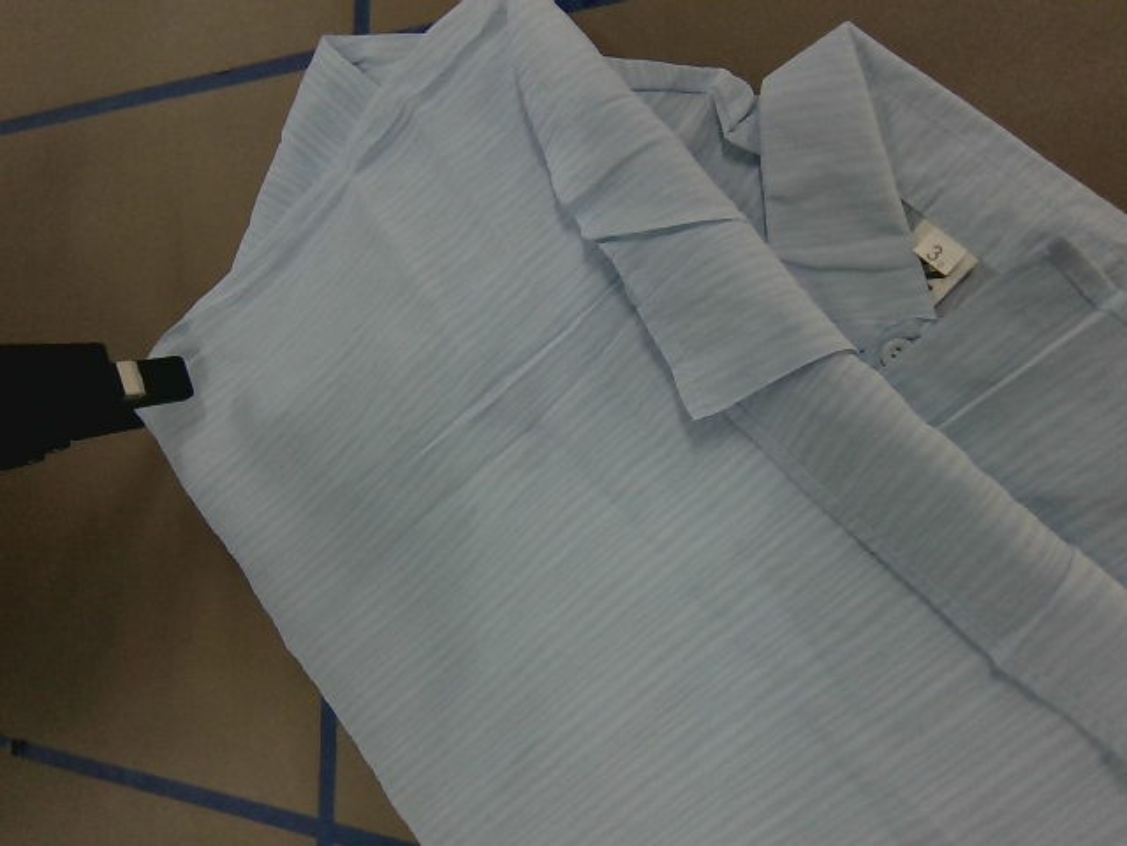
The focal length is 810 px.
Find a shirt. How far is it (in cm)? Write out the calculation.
Location: (624, 564)
Opposite edges: (318, 684), (931, 316)
Size in pixels = √((931 − 318)² + (684 − 316)²) = 715 px
Actual size ≈ 31.9 cm
Distance from the camera = focal length × actual size ÷ size in pixels = 810 × 31.9 ÷ 715 = 36.1 cm
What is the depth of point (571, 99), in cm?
35.9
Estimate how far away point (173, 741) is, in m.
0.439
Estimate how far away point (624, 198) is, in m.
0.345
